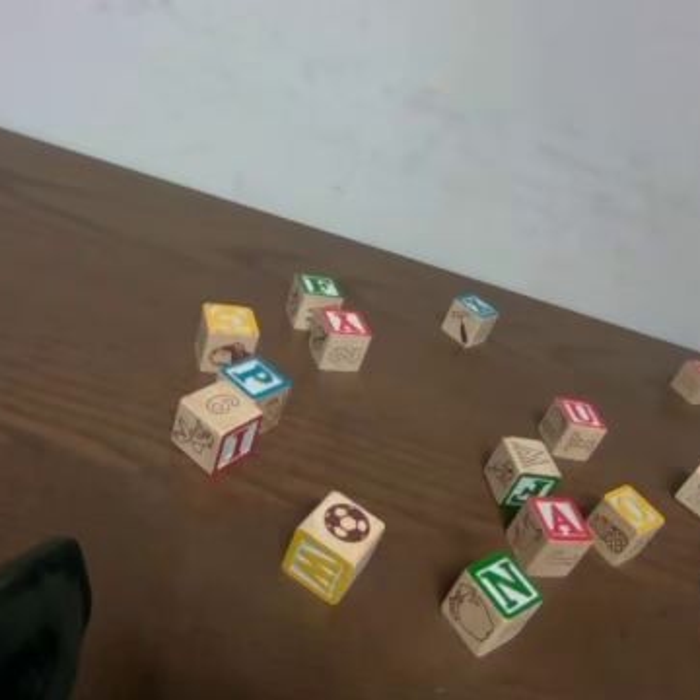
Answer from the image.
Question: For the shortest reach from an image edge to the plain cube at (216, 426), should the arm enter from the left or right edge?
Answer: left

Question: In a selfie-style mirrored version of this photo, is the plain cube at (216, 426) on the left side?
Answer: no

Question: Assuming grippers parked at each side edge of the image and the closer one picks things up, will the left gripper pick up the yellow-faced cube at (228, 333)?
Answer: yes

